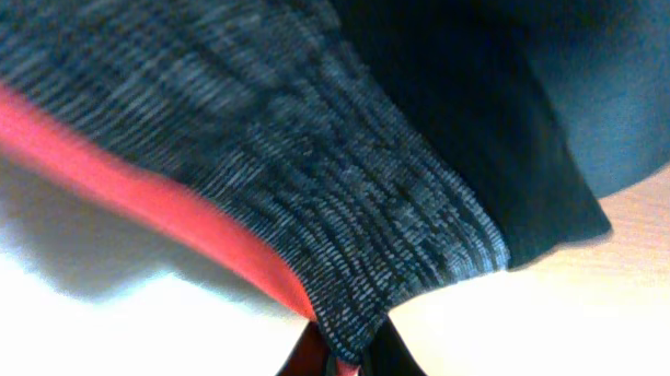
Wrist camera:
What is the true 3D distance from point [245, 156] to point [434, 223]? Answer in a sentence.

As the crow flies, point [245, 156] to point [434, 223] is 2.2 in.

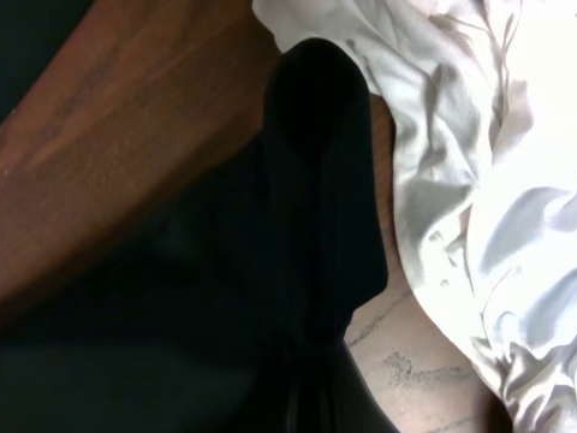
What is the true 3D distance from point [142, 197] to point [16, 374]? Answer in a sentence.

As the crow flies, point [142, 197] to point [16, 374] is 4.7 in.

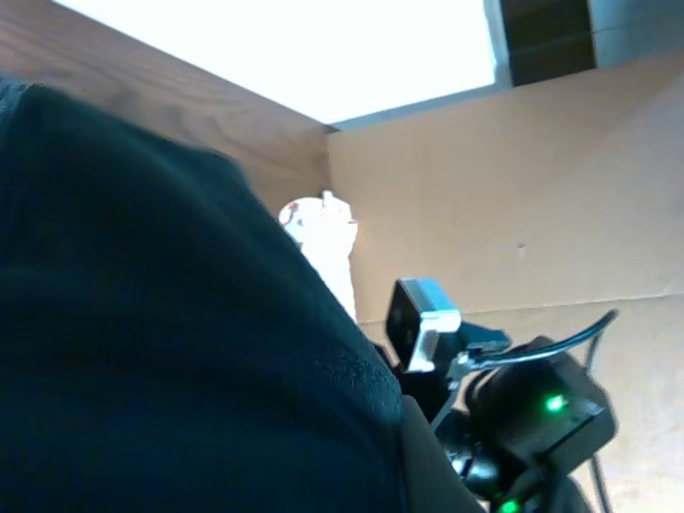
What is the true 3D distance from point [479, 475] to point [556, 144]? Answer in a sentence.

As the crow flies, point [479, 475] to point [556, 144] is 27.0 in.

